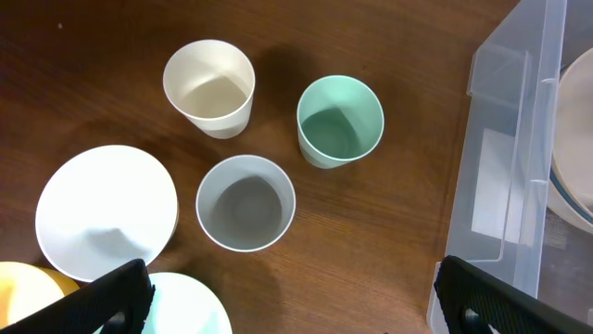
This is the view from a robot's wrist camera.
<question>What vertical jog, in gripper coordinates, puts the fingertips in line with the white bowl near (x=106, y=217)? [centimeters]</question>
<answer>Down by 10.8 centimeters</answer>
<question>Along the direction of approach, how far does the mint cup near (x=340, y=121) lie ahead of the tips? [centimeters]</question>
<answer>25.4 centimeters</answer>
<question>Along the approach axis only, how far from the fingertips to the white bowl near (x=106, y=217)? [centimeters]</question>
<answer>18.1 centimeters</answer>
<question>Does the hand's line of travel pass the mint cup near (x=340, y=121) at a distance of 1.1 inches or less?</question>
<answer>No</answer>
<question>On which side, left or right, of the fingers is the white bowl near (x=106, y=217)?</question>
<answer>Left</answer>
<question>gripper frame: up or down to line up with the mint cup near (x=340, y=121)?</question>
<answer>Down</answer>
